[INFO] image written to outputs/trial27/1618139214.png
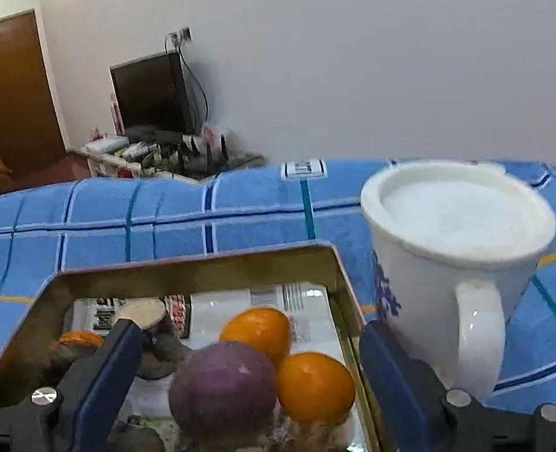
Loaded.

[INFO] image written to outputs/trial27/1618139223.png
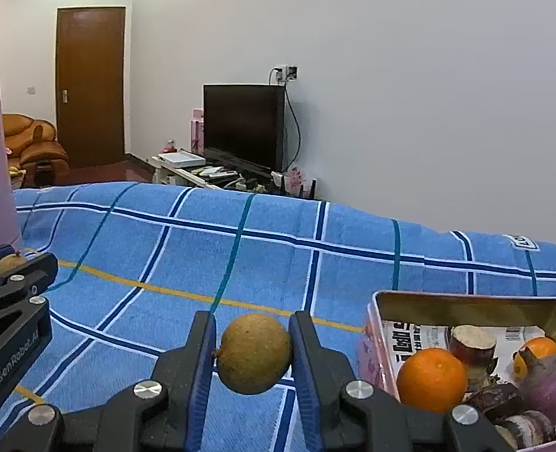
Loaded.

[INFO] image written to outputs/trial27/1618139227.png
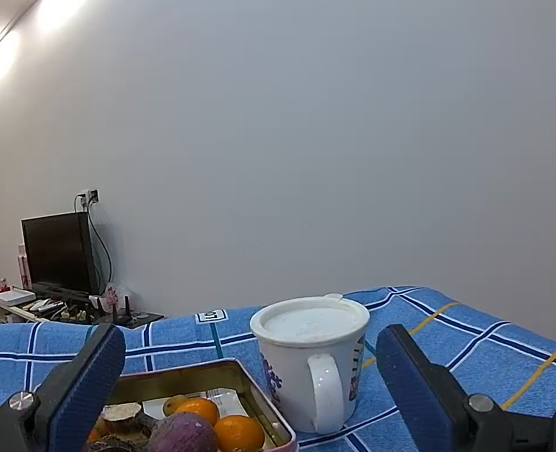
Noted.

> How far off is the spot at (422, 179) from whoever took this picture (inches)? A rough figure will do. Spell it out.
Forty-two inches.
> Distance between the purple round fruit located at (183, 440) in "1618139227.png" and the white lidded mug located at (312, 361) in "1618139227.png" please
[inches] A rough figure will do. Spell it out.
Four inches.
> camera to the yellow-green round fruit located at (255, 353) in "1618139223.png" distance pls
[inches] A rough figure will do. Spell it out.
Four inches.
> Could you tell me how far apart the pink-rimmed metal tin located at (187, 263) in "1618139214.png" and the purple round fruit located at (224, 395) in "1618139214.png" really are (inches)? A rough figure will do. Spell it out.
Four inches.
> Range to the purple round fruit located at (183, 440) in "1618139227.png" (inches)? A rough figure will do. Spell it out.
Eight inches.
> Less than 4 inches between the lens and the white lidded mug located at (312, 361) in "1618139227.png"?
No.
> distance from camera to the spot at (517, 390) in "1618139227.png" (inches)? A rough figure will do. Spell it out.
Eight inches.
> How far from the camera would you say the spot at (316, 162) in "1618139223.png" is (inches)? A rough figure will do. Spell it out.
Sixty-nine inches.
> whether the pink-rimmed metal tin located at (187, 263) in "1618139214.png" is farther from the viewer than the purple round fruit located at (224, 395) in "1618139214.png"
Yes.
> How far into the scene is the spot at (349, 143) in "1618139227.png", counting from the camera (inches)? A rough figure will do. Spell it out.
Forty-five inches.
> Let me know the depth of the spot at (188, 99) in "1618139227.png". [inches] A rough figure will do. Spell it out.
Fifty-six inches.
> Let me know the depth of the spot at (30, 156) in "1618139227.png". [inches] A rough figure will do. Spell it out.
Eighty-two inches.
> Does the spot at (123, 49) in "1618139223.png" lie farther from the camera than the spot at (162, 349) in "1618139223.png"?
Yes.
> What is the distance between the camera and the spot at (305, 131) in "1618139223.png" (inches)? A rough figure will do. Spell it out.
Seventy inches.
